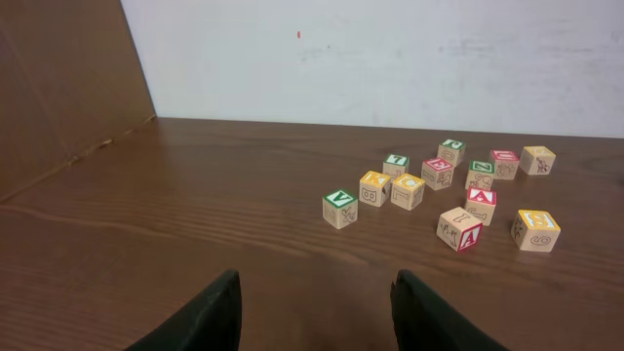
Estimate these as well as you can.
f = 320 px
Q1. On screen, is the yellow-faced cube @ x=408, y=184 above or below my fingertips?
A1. Above.

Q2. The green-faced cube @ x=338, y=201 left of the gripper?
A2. No.

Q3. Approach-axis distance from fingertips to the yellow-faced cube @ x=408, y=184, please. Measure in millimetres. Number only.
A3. 268

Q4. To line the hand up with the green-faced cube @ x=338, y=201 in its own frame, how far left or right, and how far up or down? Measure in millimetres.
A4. right: 28, then down: 112

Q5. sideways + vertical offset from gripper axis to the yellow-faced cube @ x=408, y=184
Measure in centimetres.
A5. right: 11.3, then down: 10.6

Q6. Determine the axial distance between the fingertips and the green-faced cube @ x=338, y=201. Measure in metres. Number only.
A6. 0.239

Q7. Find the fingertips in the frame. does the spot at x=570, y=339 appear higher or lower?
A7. Lower.

